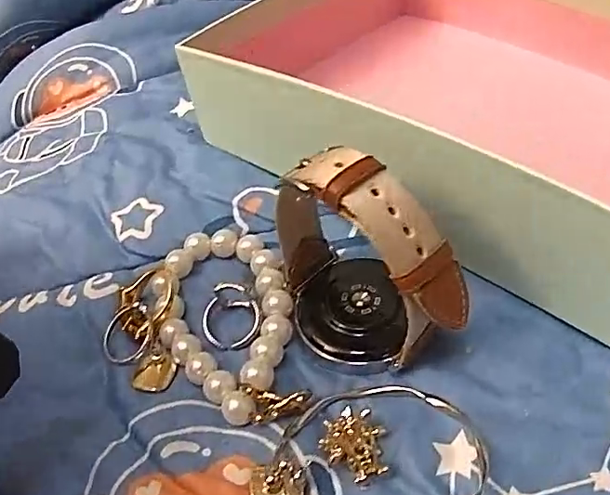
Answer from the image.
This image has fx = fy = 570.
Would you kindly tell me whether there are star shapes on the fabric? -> Yes, there are star shapes on the fabric.
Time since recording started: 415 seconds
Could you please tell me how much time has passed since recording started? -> 415 seconds have passed since recording started.
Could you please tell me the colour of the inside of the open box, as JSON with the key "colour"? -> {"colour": "pink"}
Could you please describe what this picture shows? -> A watch, a pearl-like bead bracelet, rings and other jewellery lie on a patterned fabric next to an open box.
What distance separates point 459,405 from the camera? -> 145 millimetres.
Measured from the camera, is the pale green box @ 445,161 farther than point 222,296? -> No.
